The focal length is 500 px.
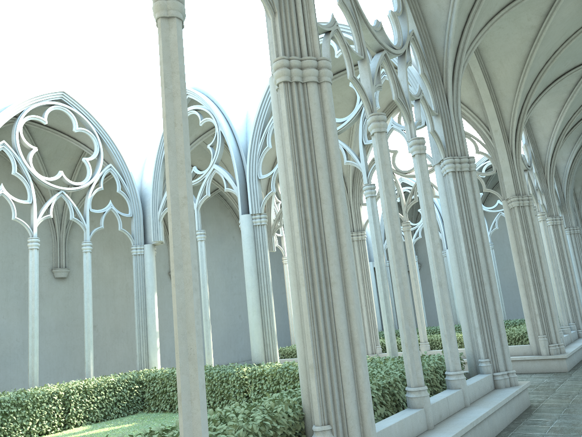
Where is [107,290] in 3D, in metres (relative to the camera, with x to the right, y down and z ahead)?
(-6.19, 2.43, 17.03)

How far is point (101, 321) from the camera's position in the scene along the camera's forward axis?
1661cm

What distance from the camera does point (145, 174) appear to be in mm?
14449

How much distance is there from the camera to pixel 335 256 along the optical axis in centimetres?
440

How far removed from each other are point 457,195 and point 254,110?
649 centimetres

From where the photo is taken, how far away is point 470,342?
8.08 metres

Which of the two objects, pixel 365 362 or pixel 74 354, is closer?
pixel 365 362

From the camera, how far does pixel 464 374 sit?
8134 mm

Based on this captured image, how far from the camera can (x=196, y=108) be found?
1261 cm

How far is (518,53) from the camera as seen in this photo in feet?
37.9

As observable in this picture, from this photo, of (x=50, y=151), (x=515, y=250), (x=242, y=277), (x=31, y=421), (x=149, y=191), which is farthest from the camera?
(x=242, y=277)

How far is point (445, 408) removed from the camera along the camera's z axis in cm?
597

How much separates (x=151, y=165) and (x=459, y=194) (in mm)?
9333

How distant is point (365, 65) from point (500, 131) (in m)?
7.19

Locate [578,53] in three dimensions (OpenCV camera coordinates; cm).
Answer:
(736, -422, 1292)

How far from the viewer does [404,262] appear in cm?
589

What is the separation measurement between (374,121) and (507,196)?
738 cm

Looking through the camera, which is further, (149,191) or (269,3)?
(149,191)

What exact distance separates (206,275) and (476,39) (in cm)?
762

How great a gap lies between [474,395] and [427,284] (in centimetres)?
2018

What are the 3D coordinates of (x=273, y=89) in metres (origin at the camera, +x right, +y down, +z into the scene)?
(-0.17, -1.29, 5.01)

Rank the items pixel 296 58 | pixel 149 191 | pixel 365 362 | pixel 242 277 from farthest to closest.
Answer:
1. pixel 242 277
2. pixel 149 191
3. pixel 296 58
4. pixel 365 362

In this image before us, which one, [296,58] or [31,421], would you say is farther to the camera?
[31,421]
